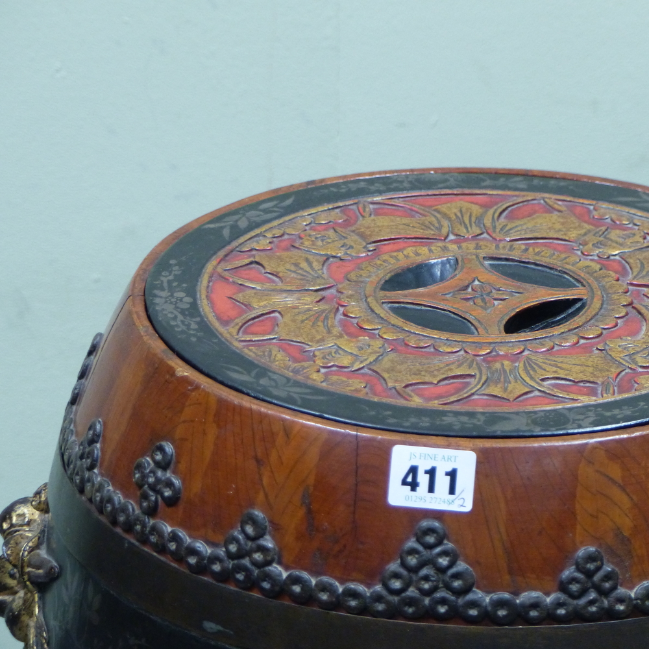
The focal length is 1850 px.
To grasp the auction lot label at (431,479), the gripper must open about 35 millimeters.
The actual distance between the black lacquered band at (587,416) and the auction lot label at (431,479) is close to 73 millimeters.
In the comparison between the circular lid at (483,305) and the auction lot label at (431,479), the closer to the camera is the auction lot label.
